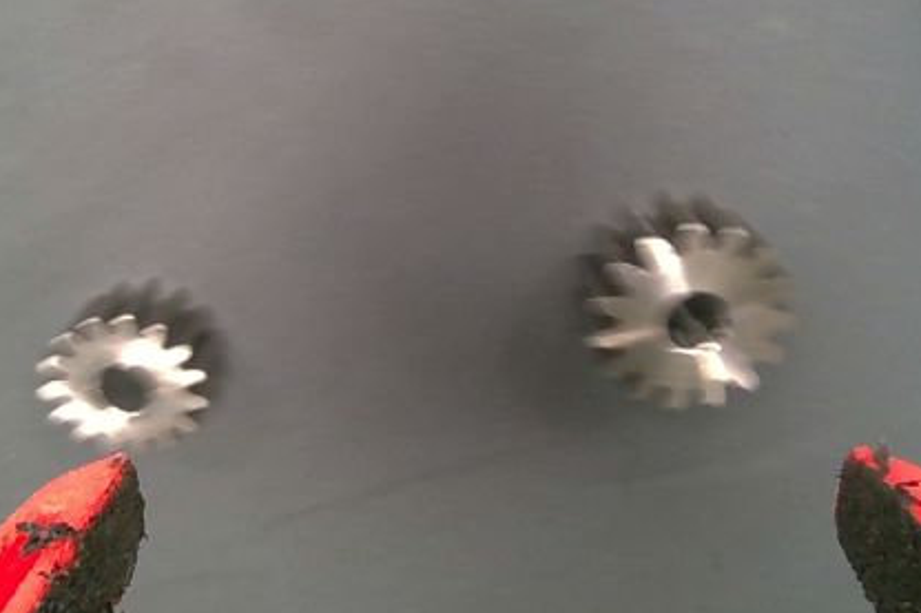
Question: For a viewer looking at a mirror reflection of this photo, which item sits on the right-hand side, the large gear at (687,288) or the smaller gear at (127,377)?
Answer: The smaller gear

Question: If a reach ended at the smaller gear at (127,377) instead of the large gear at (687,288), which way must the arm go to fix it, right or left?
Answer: Right

